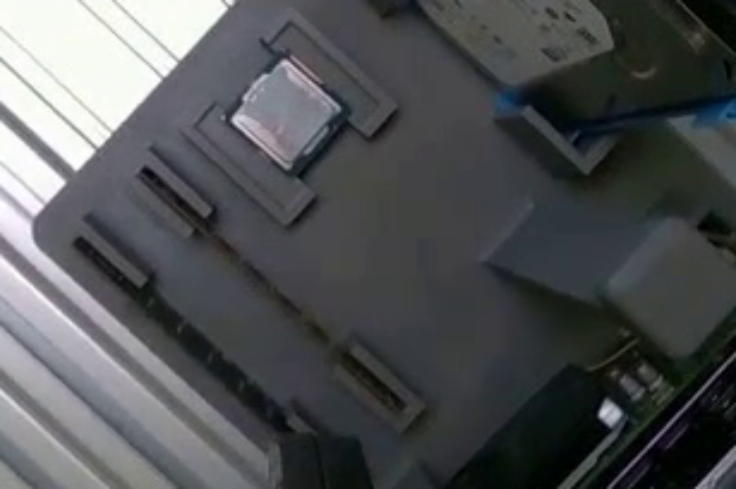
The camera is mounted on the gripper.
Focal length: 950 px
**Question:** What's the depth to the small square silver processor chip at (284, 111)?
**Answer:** From the lens, the small square silver processor chip at (284, 111) is about 365 millimetres away.

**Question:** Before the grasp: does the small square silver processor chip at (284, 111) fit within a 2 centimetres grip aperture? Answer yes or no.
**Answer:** No.

